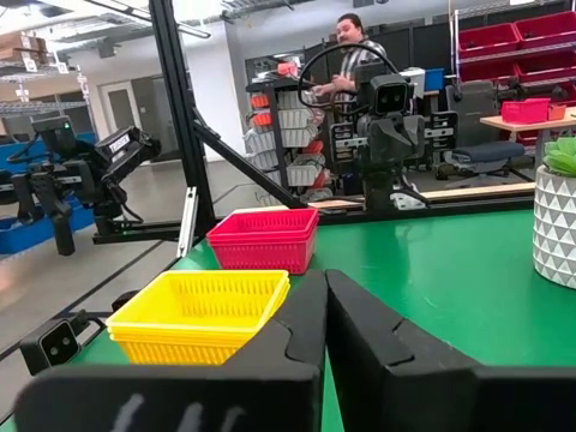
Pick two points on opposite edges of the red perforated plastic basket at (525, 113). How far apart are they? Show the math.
Real size ≈ 24.5 cm
Edges: (502, 111), (547, 111)
Size in the image = 547 - 502 = 45 px
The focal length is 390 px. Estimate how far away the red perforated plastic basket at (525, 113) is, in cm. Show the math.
Depth = focal length × real size / size in the image = 390 × 24.5 / 45 = 212.3 cm
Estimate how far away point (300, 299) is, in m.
0.084
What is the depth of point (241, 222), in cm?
67.1
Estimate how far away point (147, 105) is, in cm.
497.7
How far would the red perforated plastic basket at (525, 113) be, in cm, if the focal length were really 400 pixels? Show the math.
Depth = focal length × real size / size in the image = 400 × 24.5 / 45 = 217.8 cm
